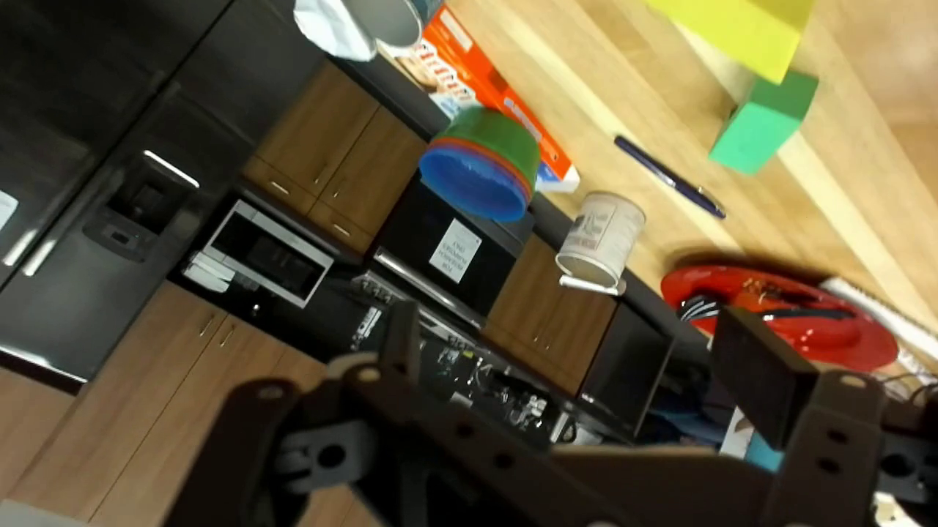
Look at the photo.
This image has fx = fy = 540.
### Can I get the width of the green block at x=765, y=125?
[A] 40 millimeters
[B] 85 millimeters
A

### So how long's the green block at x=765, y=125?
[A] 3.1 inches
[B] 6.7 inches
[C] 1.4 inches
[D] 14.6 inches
A

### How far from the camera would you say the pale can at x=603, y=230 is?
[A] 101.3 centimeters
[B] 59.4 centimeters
B

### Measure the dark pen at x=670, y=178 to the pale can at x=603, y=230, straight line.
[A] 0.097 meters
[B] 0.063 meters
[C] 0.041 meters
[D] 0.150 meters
A

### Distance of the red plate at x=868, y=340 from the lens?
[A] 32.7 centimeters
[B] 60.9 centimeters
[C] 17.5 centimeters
B

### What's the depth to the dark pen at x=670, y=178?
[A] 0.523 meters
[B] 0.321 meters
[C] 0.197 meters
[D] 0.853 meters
A

